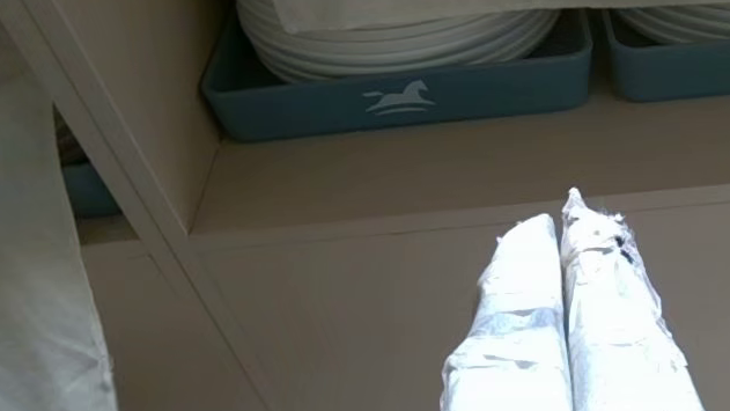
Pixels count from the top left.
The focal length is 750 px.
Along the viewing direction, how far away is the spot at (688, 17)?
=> ~0.457 m.
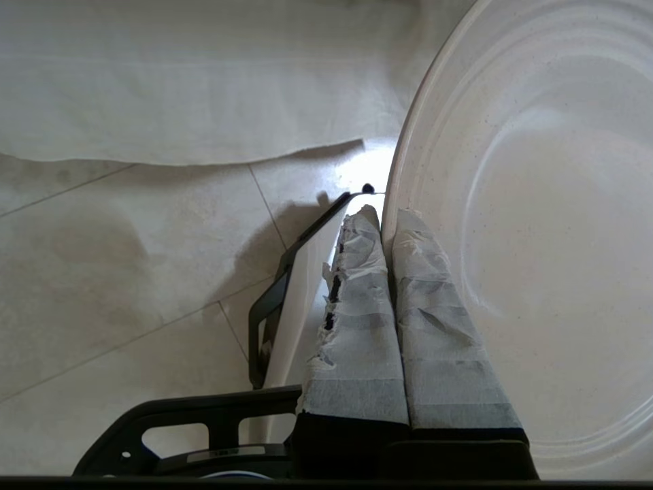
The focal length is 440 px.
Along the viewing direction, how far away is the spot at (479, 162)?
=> ~0.150 m.
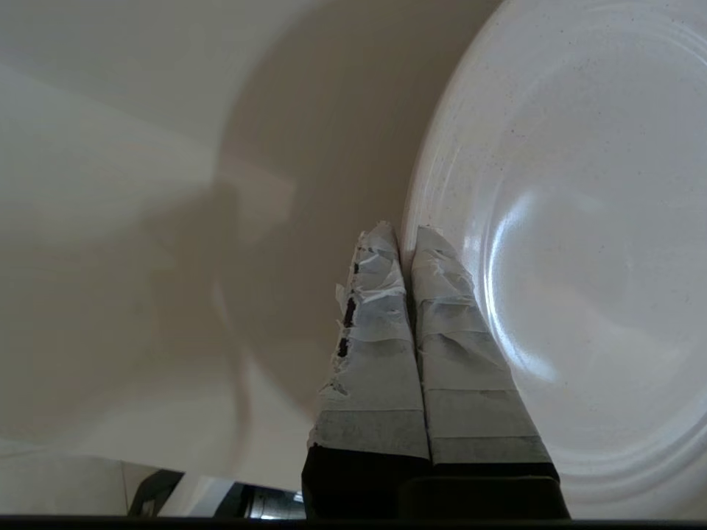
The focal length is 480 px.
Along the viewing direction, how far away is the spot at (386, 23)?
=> ~0.177 m.
